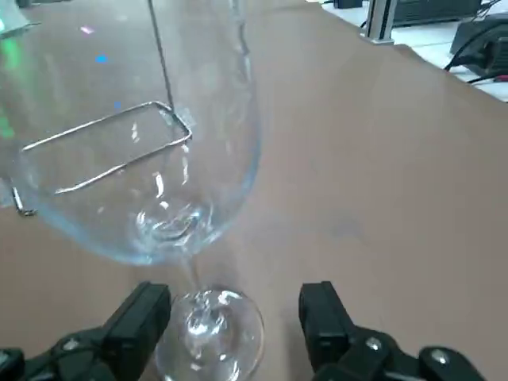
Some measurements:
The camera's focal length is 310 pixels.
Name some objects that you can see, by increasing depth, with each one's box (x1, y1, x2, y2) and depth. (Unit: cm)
- black electronic device: [448, 13, 508, 77], 50.0 cm
- silver metal post: [363, 0, 398, 44], 61.6 cm

